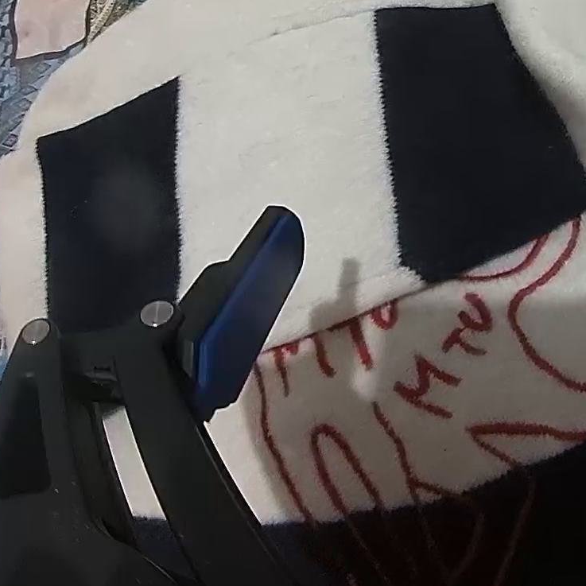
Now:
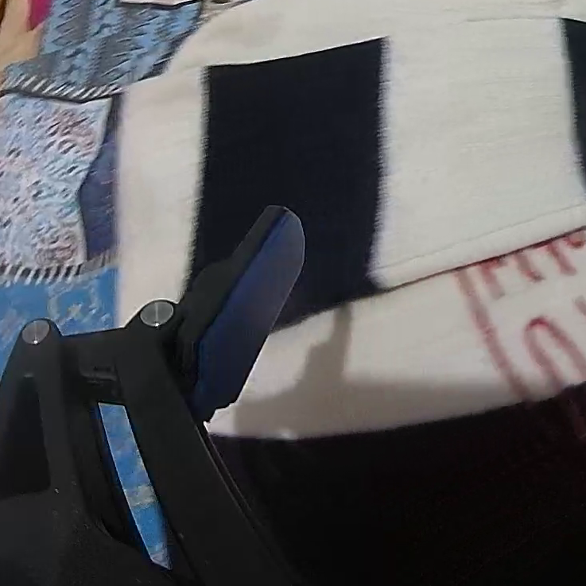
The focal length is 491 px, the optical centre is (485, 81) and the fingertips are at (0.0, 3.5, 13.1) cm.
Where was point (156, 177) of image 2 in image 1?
[16, 259]
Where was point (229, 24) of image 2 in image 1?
[60, 83]
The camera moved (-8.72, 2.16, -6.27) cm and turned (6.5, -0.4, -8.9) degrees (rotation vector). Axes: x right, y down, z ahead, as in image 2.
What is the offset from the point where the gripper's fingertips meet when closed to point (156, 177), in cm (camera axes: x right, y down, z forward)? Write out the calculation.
In image 1: (16, 259)
Lens distortion: too large to triangulate
Depth ≈ 20.7 cm
Right of the camera ≈ -16.9 cm
Down from the camera ≈ 5.0 cm
From the fingertips = (right, down, depth) - fingertips = (-16.9, 5.0, 20.7) - (0.0, 3.5, 13.1) = (-16.9, 1.5, 7.6) cm
Between the fingers? no
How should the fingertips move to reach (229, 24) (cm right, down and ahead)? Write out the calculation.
In image 1: (60, 83)
Lens distortion: too large to triangulate
Depth ≈ 26.5 cm
Right of the camera ≈ -15.4 cm
Down from the camera ≈ -3.4 cm
From the fingertips = (right, down, depth) - fingertips = (-15.4, -3.4, 26.5) - (0.0, 3.5, 13.1) = (-15.4, -6.9, 13.4) cm
Between the fingers? no
